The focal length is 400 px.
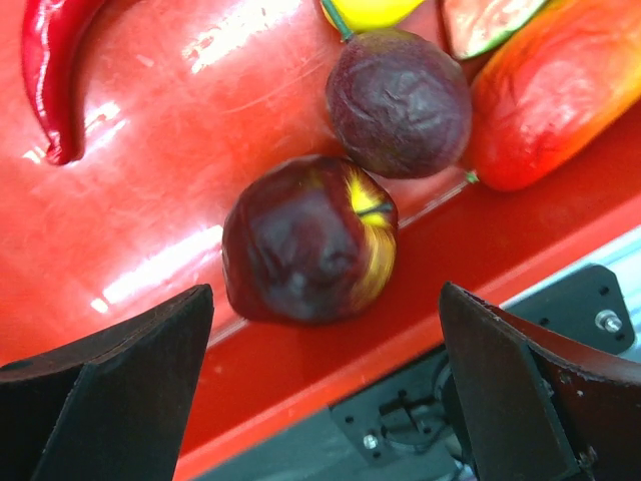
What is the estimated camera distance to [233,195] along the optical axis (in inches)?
8.01

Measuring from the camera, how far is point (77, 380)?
0.07 m

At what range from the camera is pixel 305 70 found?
0.602 ft

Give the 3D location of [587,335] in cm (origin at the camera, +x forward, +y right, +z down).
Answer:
(25.5, 16.9, 5.8)

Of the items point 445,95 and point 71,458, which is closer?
point 71,458

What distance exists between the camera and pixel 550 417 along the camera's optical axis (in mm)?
76

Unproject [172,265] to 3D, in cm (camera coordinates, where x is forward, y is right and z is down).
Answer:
(21.5, -8.5, 1.0)

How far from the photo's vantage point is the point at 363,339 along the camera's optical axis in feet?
0.56

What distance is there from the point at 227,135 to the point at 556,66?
5.63 inches

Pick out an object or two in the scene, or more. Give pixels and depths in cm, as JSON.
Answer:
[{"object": "dark purple fruit", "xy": [308, 239], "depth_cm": 14.0}, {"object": "red chili", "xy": [55, 70], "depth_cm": 16.1}]

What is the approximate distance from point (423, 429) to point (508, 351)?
20.8 cm

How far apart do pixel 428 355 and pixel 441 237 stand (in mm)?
94

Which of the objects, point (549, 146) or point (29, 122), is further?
point (29, 122)

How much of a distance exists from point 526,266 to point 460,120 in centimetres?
6.1

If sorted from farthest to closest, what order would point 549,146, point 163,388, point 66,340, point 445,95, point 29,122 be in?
point 66,340 → point 29,122 → point 549,146 → point 445,95 → point 163,388

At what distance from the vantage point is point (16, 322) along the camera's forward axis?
8.72 inches

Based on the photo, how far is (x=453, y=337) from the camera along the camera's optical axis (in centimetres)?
13.5

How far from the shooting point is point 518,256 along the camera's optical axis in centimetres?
15.6
